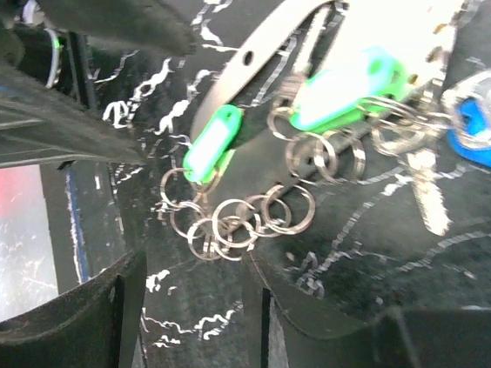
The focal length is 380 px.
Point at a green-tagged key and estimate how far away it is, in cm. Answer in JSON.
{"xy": [206, 156], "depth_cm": 21.1}
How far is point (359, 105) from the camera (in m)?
0.144
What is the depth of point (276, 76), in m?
0.188
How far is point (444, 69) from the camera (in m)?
0.132
